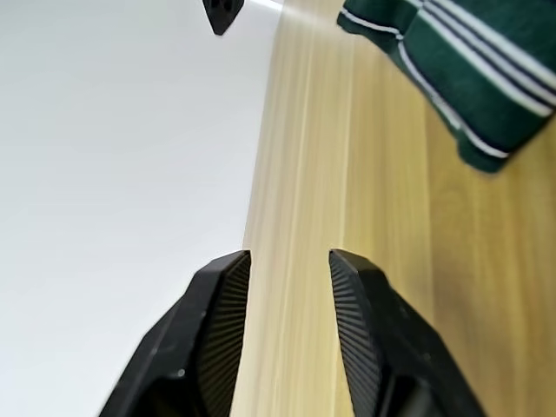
Operator: how far away is pixel column 234, row 340 from the camera in this shot
(in cm) Leave out the unit.
Robot: 7.4
Operator: how far away is pixel column 360, row 290 from the camera in this shot
(in cm) Leave out the unit.
Robot: 6.7
Operator: how far away is pixel column 215, row 314 from the camera in this shot
(in cm) Leave out the unit.
Robot: 6.2
Operator: how far away is pixel column 192, row 334 from the camera in this shot
(in cm) Leave out the unit.
Robot: 5.7
Operator: how far away is pixel column 140, row 356 from the camera in this shot
(in cm) Leave out the unit.
Robot: 5.6
